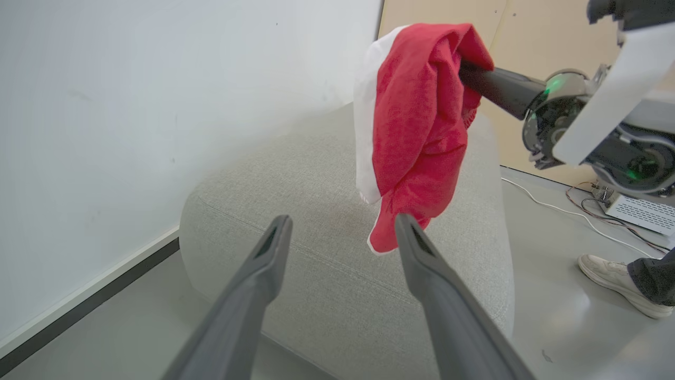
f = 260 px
(1) How much farther than the spot at pixel (99, 123) is the spot at pixel (315, 88) from the camera (inches)?
Solution: 24.4 inches
(2) Are the camera and the seat at (327, 221) separated by more than 8 inches?
Solution: yes
(3) please estimate depth for the spot at pixel (106, 329)
Measure in inches.
Solution: 20.8 inches
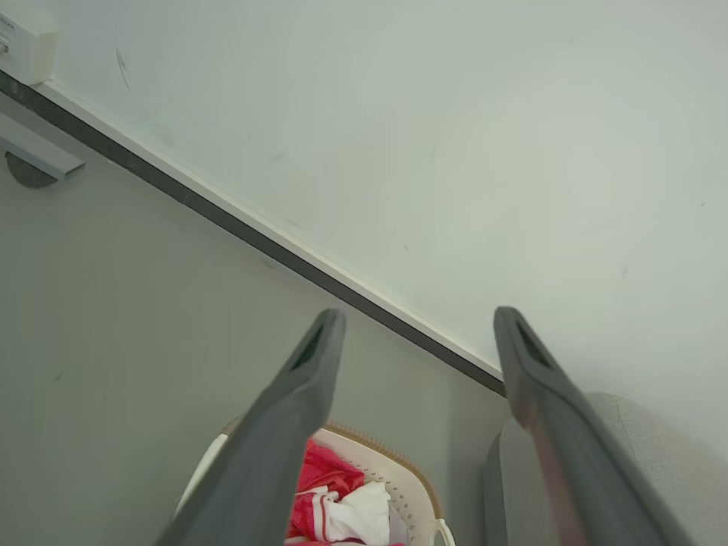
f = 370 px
(4) How much farther than the spot at pixel (180, 327) is the spot at pixel (475, 310) from the camera (inches)?
Solution: 7.3 inches
(5) Are the camera and the basket at (410, 470) separated by more than 40 inches?
Solution: no
(6) please estimate depth for the spot at pixel (657, 251)
Measure in inches.
Solution: 24.3 inches
